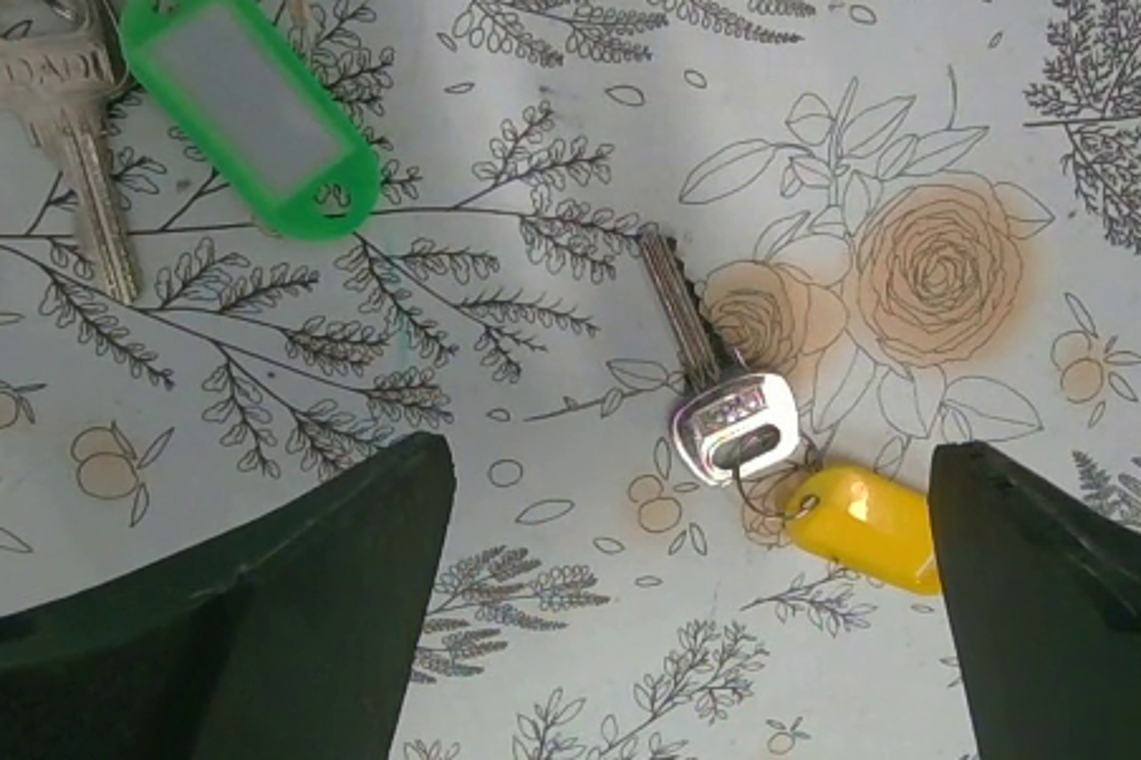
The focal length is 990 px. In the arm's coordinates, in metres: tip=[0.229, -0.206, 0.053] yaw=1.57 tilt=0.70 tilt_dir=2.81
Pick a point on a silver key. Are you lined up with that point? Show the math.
Silver key: at (710, 382)
Where the gripper would land if it went straight down: (628, 386)
Offset right in the picture ≈ 0.016 m
Offset up in the picture ≈ 0.000 m
Picture right, in the arm's axes = (cos(yaw), sin(yaw)) = (cos(1.57), sin(1.57)) = (0.001, 1.000)
Picture up, in the arm's axes = (-sin(yaw), cos(yaw)) = (-1.000, 0.001)
Move = offset right × picture right + offset up × picture up = 0.016 × (0.001, 1.000) + 0.000 × (-1.000, 0.001) = (0.000, 0.016) m
New position = tip + move = (0.229, -0.206) + (0.000, 0.016) = (0.229, -0.190) m
Length of the move = √(0.000² + 0.016²) = 0.016 m
Lined up (within 0.02 m)? 0.016 < 0.02, so yes
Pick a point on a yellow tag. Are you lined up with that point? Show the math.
Yellow tag: at (862, 523)
Where the gripper would land if it went straight down: (628, 386)
Offset right in the picture ≈ 0.047 m
Offset up in the picture ≈ -0.031 m
Picture right, in the arm's axes = (cos(yaw), sin(yaw)) = (cos(1.57), sin(1.57)) = (0.001, 1.000)
Picture up, in the arm's axes = (-sin(yaw), cos(yaw)) = (-1.000, 0.001)
Move = offset right × picture right + offset up × picture up = 0.047 × (0.001, 1.000) + (-0.031) × (-1.000, 0.001) = (0.031, 0.047) m
New position = tip + move = (0.229, -0.206) + (0.031, 0.047) = (0.260, -0.159) m
Length of the move = √(0.031² + 0.047²) = 0.056 m
Lined up (within 0.02 m)? 0.056 ≥ 0.02, so no
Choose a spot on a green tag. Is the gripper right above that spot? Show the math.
Green tag: at (253, 104)
Where the gripper would land if it went straight down: (628, 386)
Offset right in the picture ≈ -0.063 m
Offset up in the picture ≈ 0.052 m
Picture right, in the arm's axes = (cos(yaw), sin(yaw)) = (cos(1.57), sin(1.57)) = (0.001, 1.000)
Picture up, in the arm's axes = (-sin(yaw), cos(yaw)) = (-1.000, 0.001)
Move = offset right × picture right + offset up × picture up = -0.063 × (0.001, 1.000) + 0.052 × (-1.000, 0.001) = (-0.052, -0.063) m
New position = tip + move = (0.229, -0.206) + (-0.052, -0.063) = (0.177, -0.269) m
Length of the move = √((-0.052)² + (-0.063)²) = 0.082 m
Lined up (within 0.02 m)? 0.082 ≥ 0.02, so no
